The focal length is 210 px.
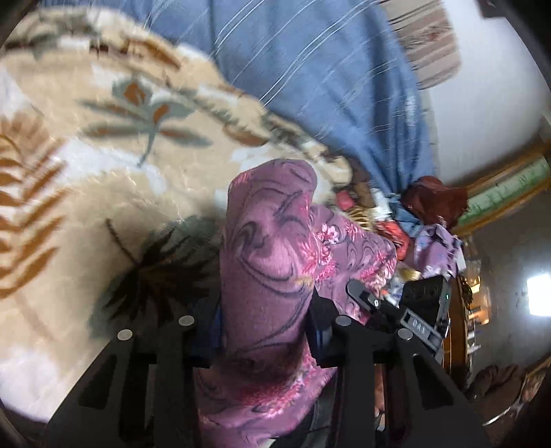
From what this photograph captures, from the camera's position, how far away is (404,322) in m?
0.17

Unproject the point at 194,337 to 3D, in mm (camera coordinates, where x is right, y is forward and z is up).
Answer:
(-28, 73, -44)

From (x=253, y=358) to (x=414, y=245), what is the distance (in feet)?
2.53

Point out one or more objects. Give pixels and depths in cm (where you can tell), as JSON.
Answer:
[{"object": "purple floral garment", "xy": [272, 262], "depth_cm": 8.5}, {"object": "striped pillow", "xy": [430, 44]}, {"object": "leaf-patterned blanket", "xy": [103, 172], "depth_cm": 13.2}]

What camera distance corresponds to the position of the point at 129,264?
0.442 ft

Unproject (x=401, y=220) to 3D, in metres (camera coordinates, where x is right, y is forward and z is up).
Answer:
(0.472, 0.635, 0.023)

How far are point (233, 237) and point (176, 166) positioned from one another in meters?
0.14

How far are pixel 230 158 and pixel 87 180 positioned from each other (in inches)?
7.25

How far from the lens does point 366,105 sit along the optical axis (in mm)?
427

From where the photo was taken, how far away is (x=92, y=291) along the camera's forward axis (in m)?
0.11

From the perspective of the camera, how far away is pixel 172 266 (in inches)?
6.40

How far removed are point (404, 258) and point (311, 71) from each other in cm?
66.6

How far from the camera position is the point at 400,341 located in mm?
64

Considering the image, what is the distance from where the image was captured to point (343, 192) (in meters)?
0.51

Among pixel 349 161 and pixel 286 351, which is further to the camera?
pixel 349 161

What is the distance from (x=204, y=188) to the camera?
21.5 cm

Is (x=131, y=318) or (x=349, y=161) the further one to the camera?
(x=349, y=161)

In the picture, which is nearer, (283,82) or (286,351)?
(286,351)
